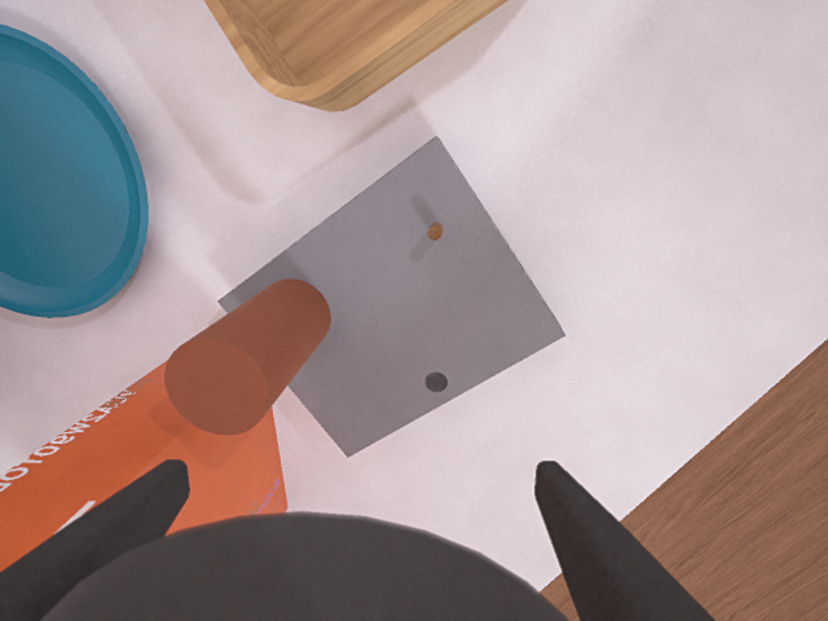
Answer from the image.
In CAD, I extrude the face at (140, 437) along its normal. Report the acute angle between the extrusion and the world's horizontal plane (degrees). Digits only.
0
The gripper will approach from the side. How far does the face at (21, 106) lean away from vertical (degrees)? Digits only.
90
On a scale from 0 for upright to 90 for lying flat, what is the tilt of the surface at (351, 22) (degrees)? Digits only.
90
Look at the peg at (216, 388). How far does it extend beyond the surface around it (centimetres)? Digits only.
7
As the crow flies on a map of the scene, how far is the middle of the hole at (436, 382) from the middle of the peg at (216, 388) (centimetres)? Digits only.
7
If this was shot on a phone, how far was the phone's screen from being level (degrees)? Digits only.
20
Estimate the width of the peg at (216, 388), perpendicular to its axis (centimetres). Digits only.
3
